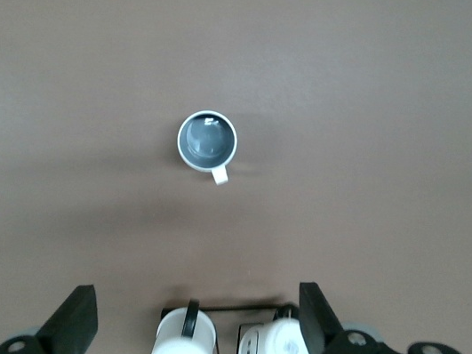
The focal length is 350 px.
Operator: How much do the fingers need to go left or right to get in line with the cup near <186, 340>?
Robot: My estimate is 3.4 cm to the left.
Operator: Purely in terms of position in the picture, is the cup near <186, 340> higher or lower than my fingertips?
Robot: The cup near <186, 340> is lower in the picture.
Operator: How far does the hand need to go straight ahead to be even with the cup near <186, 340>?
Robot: 28.4 cm.
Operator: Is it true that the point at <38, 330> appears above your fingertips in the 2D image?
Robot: No.
